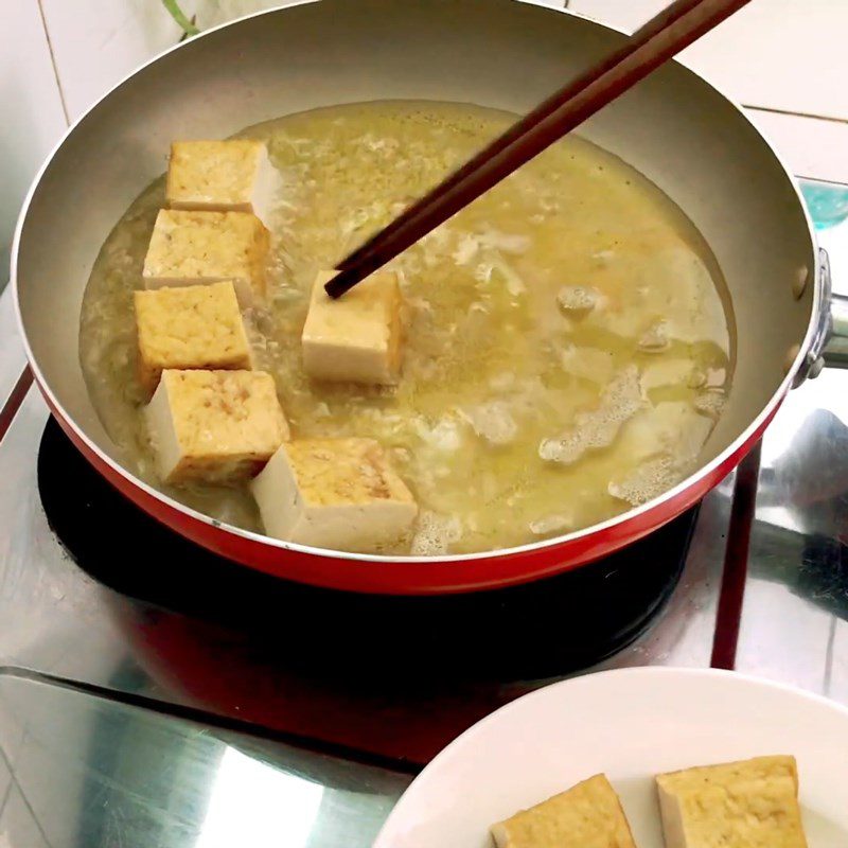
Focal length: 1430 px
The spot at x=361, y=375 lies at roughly 513 millimeters from the camera.
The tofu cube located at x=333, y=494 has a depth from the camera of 452 millimeters.
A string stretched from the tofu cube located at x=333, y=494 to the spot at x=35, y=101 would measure 234 millimeters.
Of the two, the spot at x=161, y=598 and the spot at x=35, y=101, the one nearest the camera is the spot at x=161, y=598.
